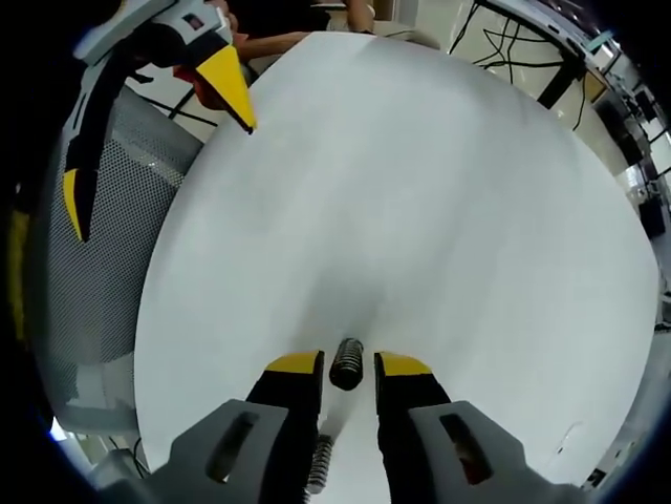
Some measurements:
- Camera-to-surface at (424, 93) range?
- approx. 177 mm
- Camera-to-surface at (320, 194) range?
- approx. 162 mm
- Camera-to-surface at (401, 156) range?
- approx. 164 mm
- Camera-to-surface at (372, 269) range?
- approx. 150 mm
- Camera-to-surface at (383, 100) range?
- approx. 177 mm
